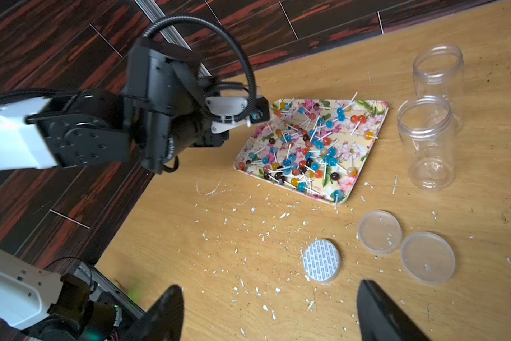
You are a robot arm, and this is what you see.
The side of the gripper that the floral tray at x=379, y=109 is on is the right.
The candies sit 402 millimeters from the gripper's fingertips.
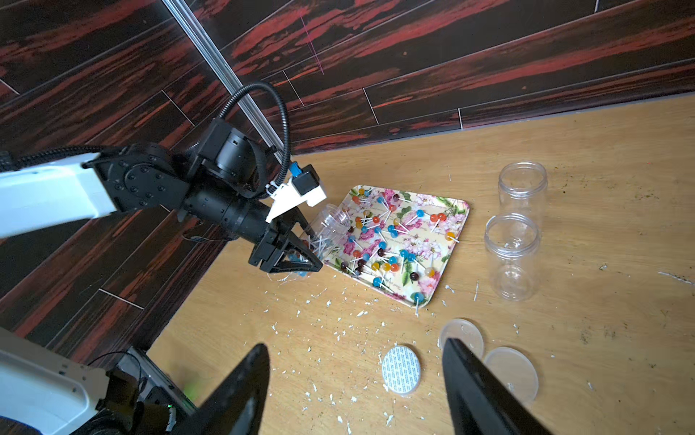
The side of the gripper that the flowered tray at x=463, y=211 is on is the right.
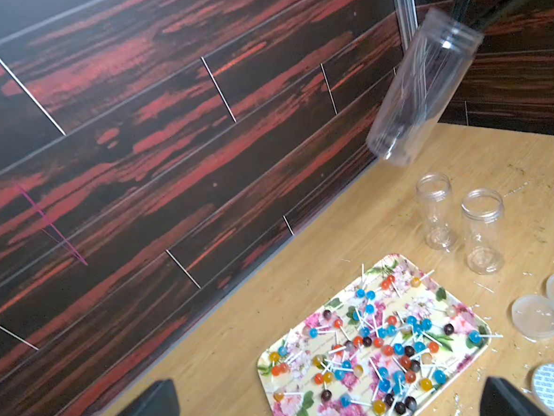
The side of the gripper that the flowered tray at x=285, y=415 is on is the left.
